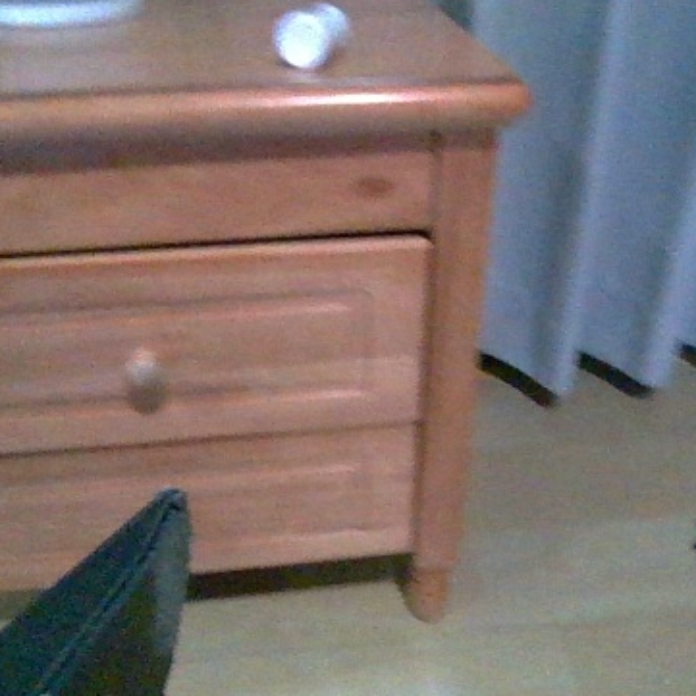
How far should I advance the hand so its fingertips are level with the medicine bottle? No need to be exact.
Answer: 397 mm
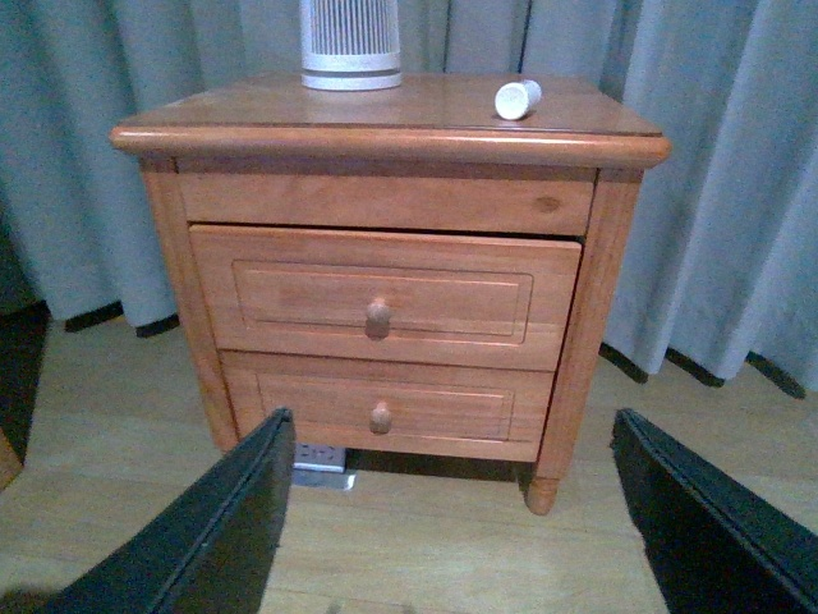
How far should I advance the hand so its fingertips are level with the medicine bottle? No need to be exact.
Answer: 396 mm
